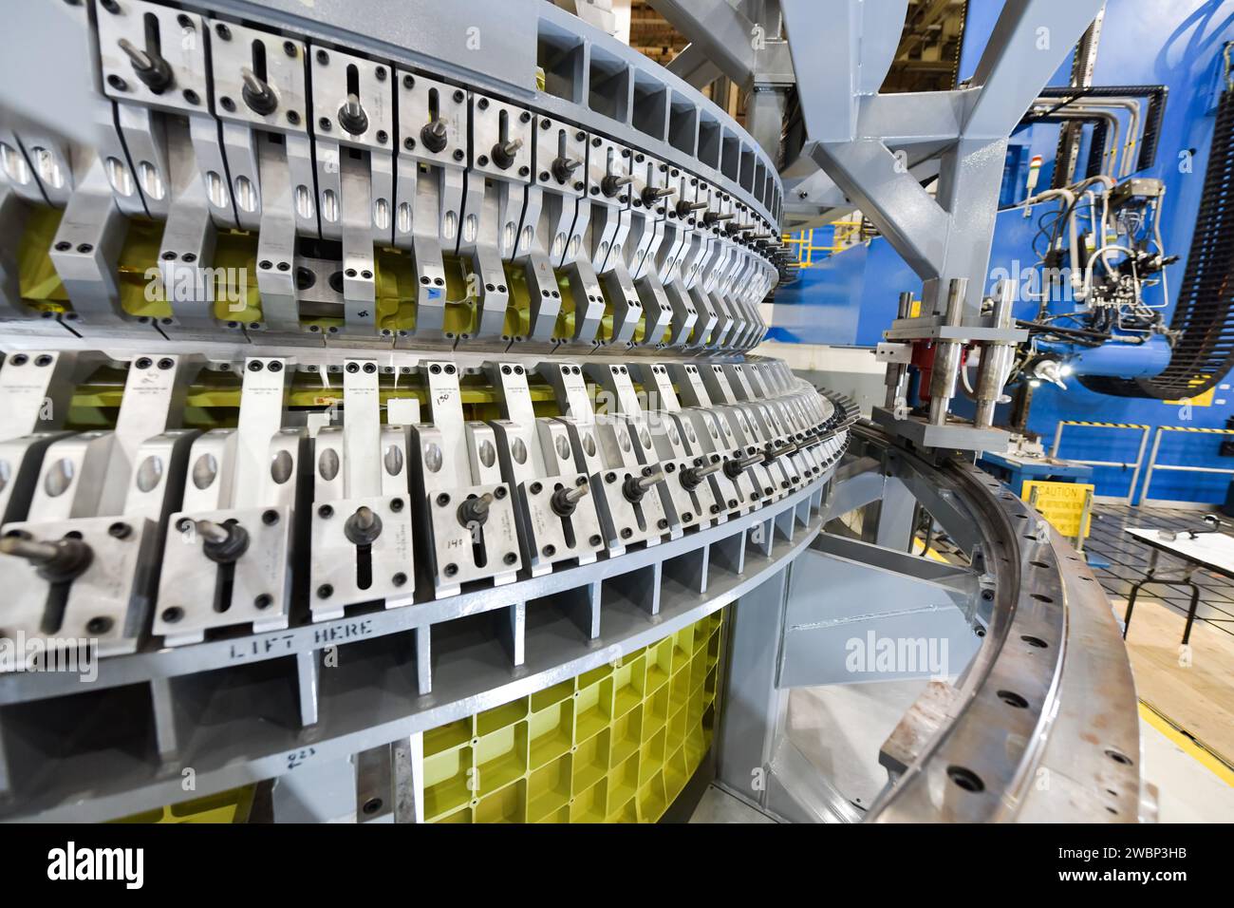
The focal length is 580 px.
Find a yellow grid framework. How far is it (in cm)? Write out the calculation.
Location: (583, 743)
Edge pixels: (424, 804), (716, 689)
Span in the image = √((716 − 424)² + (804 − 689)²) = 314 px
Actual span ≈ 96.4 cm
Distance from the camera = focal length × actual span ÷ span in the image = 580 × 96.4 ÷ 314 = 178.1 cm
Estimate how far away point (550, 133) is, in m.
1.560
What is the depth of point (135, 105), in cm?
122.6
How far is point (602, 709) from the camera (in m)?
1.789
